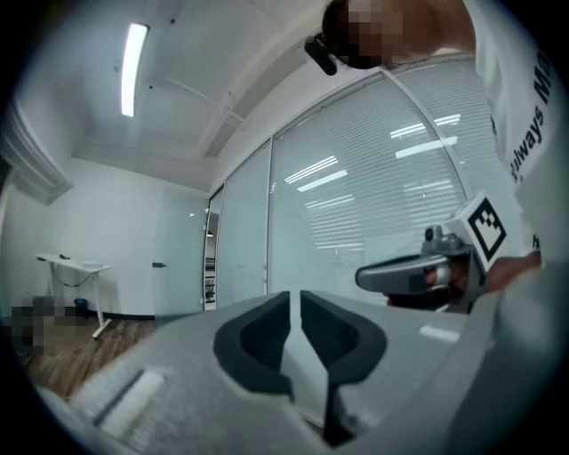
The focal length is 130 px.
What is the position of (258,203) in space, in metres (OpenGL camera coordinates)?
(-0.272, 0.190, -1.160)

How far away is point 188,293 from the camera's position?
1.92 m

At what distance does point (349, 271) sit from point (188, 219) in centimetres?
272.0

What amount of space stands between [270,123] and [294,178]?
0.88 m

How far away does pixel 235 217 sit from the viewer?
144.5 centimetres

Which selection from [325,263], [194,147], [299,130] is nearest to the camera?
[325,263]

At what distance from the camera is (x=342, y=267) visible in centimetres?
60.8

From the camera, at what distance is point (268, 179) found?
1.09 metres

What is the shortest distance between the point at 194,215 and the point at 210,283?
58.67 inches

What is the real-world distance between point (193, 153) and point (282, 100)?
8.068ft

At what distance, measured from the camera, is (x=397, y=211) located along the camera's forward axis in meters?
0.48

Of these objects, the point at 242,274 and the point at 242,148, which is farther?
the point at 242,148

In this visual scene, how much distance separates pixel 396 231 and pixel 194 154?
3675 mm

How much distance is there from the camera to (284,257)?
86.4 centimetres

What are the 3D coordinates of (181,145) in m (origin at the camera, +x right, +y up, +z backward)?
(-2.380, 1.783, -2.250)

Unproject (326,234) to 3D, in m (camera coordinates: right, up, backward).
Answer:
(0.199, -0.046, -0.694)

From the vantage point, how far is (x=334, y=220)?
675 mm

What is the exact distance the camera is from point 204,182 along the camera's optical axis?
8.505 feet

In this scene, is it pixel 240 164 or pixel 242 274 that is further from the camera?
pixel 240 164

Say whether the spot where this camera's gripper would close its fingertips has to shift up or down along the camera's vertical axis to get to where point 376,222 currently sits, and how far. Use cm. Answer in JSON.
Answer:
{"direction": "up", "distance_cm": 6.6}

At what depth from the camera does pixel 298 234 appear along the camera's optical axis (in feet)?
2.69

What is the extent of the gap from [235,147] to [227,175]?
50.2 centimetres

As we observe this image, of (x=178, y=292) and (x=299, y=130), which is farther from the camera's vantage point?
(x=178, y=292)

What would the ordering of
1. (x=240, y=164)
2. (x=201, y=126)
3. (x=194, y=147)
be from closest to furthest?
(x=240, y=164) → (x=201, y=126) → (x=194, y=147)

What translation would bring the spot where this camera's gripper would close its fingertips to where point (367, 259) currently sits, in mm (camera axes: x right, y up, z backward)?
(340, -100, -428)

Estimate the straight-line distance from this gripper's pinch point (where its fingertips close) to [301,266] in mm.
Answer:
685

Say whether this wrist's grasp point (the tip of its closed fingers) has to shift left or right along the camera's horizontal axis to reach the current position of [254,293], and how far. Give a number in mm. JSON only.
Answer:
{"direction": "left", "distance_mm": 288}
